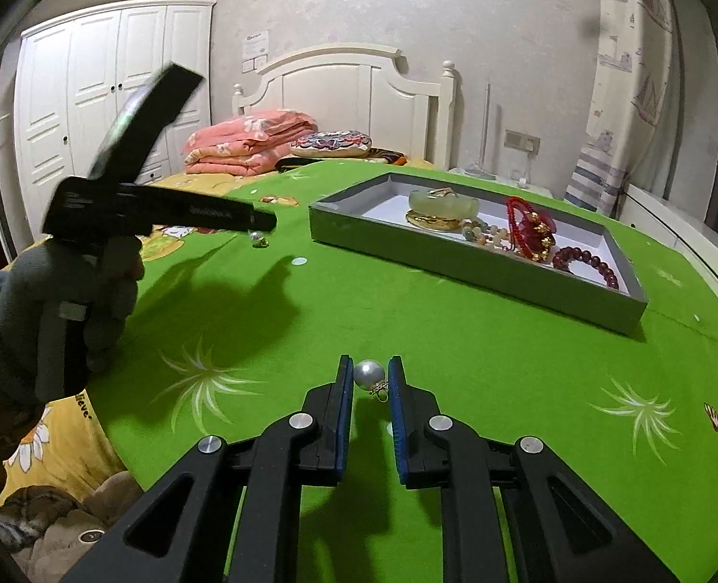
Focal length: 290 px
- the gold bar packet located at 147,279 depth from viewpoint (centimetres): gold bar packet not found
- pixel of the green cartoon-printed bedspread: 463,351
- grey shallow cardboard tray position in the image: 463,270
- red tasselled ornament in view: yes
